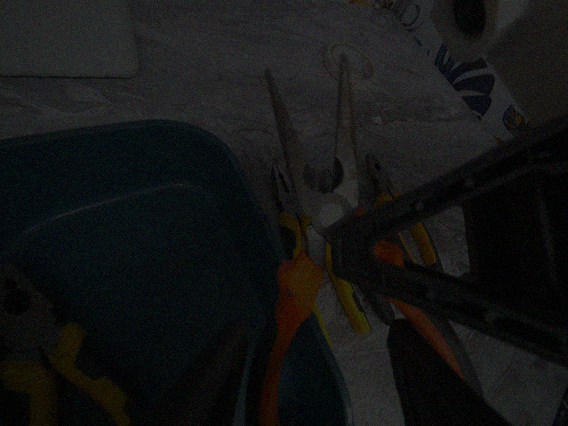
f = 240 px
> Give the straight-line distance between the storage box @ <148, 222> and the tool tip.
~173 mm
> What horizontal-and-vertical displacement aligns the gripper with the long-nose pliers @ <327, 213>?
4 mm right, then 37 mm up
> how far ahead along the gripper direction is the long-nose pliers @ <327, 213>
~27 mm
